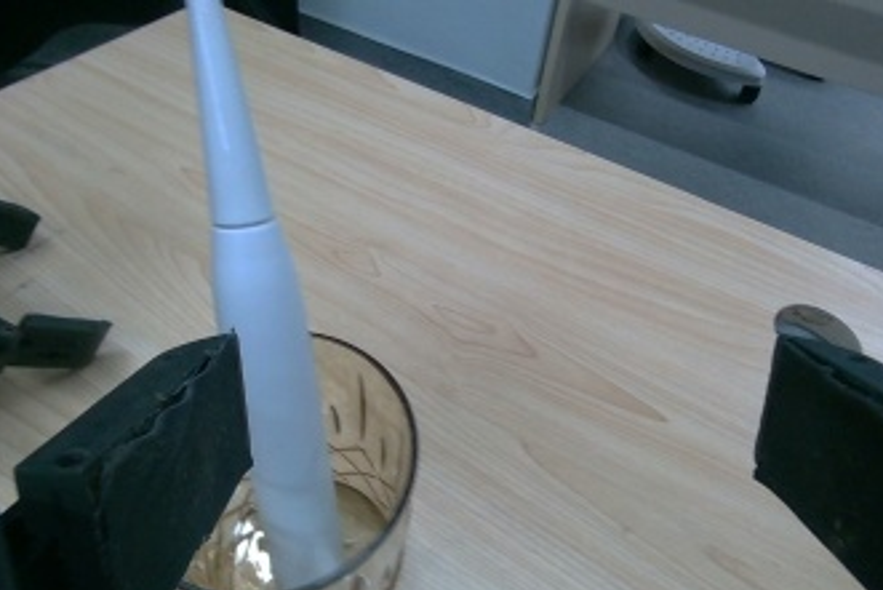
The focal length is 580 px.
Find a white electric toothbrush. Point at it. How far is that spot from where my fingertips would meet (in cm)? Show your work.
Where the fingertips would meet: at (497, 364), depth ≈ 11.2 cm
White electric toothbrush: at (260, 300), depth ≈ 14.7 cm
Forward = object depth − fingertip depth = 14.7 − 11.2 = 3.5 cm
Right of the fingertips ≈ -5.7 cm
Down from the fingertips ≈ -1.4 cm
Straight-line distance = √(forward² + right² + down²) = √(3.5² + (-5.7)² + (-1.4)²) = 6.8 cm
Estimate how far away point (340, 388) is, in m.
0.19
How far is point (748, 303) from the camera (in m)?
0.34
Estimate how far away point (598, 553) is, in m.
0.24
